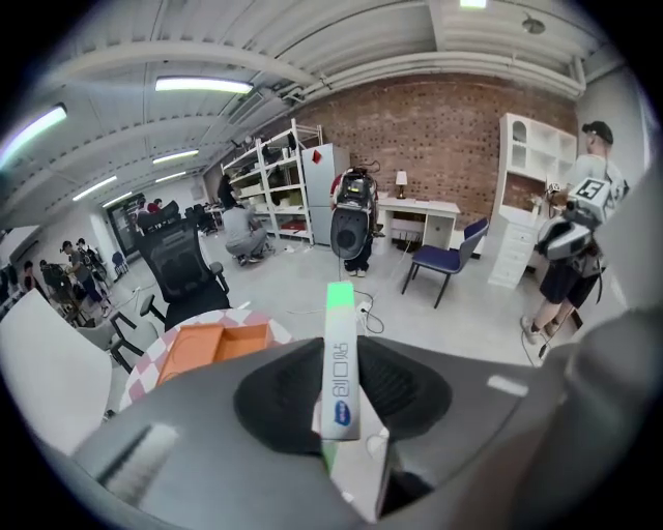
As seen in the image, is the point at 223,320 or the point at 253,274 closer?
the point at 223,320

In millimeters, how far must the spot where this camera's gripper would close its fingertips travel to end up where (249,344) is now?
368

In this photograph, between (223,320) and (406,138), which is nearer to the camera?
(223,320)

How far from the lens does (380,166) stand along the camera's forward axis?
202.9 centimetres

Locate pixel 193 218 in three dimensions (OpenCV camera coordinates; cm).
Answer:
(-116.5, -36.6, 100.7)

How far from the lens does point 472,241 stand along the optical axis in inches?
31.86

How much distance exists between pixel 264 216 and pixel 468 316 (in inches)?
147.93

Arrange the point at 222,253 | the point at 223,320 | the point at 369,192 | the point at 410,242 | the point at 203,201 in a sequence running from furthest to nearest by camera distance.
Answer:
the point at 203,201, the point at 222,253, the point at 410,242, the point at 369,192, the point at 223,320

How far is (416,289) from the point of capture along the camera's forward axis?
149.0 cm

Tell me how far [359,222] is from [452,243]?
1.614 meters

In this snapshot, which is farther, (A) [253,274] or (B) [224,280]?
(A) [253,274]

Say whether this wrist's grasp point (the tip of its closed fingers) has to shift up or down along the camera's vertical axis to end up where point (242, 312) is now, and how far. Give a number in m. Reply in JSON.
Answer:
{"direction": "down", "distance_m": 0.108}

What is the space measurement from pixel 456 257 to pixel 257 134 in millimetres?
4502

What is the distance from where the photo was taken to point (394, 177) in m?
2.010

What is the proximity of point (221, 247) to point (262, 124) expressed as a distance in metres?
2.961

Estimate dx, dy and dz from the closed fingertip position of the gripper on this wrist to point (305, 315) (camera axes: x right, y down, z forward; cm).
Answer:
(-27.4, 42.1, 125.7)

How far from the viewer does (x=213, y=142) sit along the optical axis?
10.652 feet

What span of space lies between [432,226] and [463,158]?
98.6cm

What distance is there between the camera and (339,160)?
1931 millimetres

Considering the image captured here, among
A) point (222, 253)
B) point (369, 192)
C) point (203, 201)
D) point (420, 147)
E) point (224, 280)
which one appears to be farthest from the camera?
point (203, 201)

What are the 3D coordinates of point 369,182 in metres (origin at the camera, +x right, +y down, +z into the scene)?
(0.292, -0.674, 1.208)

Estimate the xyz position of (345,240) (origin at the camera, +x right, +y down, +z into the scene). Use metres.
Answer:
(0.095, -0.194, 1.332)

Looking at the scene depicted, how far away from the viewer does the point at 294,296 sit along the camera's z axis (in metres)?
1.600

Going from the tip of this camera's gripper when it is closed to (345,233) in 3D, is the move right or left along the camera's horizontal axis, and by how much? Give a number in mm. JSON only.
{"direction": "right", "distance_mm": 86}

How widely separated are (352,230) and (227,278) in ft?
6.275

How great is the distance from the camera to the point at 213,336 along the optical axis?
0.972 ft

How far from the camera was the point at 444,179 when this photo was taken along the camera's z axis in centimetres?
166.1
